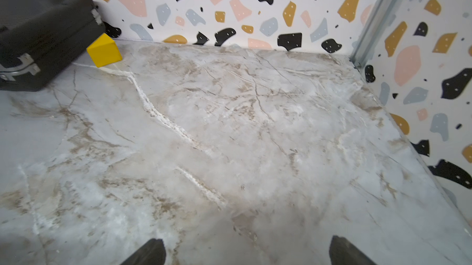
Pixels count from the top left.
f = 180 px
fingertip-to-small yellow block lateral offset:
left: 23.7 cm
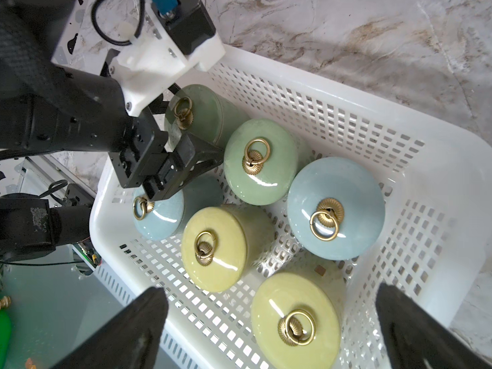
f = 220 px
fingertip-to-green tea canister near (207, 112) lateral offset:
left: 7.1 cm
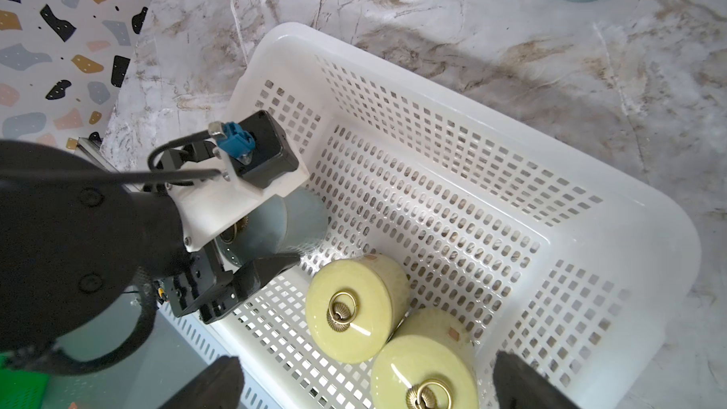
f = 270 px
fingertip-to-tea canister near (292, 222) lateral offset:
left: 7.4 cm
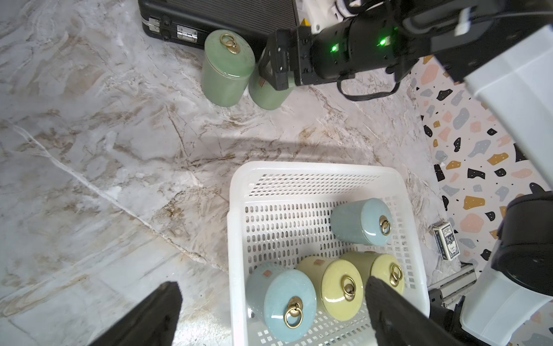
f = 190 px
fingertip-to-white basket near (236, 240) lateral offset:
left: 4.3 cm
